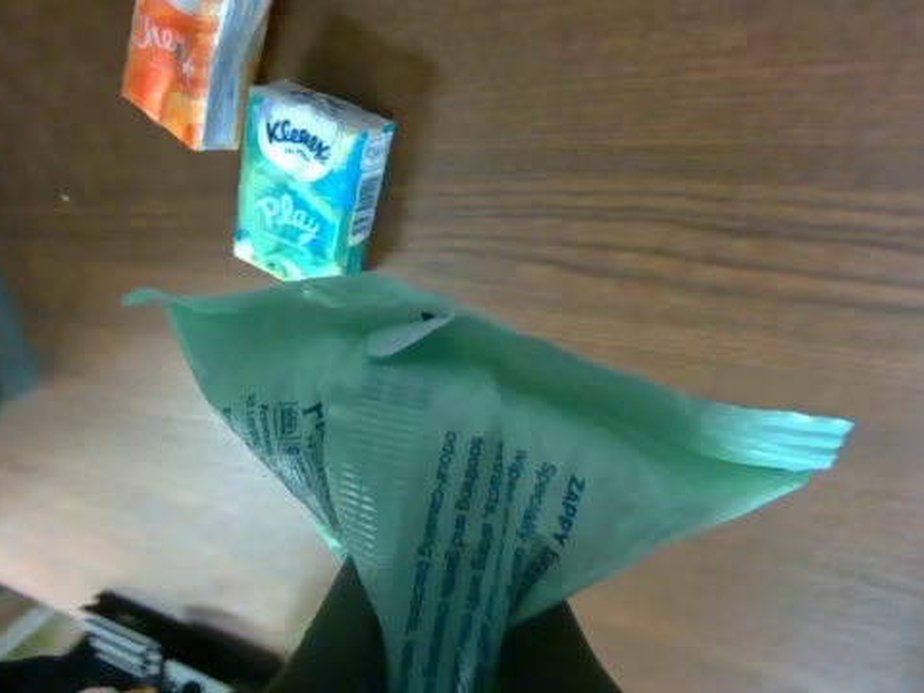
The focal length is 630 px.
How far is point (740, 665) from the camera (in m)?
0.275
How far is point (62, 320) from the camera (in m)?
0.404
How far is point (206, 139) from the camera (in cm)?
25.9
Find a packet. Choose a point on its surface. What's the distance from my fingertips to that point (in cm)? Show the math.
Where the fingertips would meet: at (432, 573), depth ≈ 9.5 cm
Packet: at (197, 37), depth ≈ 23.7 cm
Ahead = object depth - fingertip depth = 23.7 - 9.5 = 14.2 cm
Right of the fingertips ≈ -9.0 cm
Down from the fingertips ≈ -15.2 cm
Straight-line distance = √(ahead² + right² + down²) = √(14.2² + (-9.0)² + (-15.2)²) = 22.7 cm
